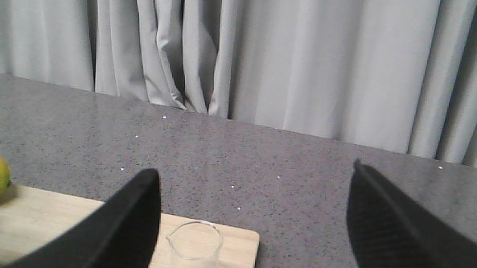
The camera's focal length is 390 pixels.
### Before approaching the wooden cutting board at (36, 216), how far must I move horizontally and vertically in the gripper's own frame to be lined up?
247 mm to the left, 220 mm down

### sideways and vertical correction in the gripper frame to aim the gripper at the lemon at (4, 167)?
288 mm to the left, 174 mm down

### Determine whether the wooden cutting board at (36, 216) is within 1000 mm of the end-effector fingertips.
yes

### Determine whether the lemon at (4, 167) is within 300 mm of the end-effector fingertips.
no

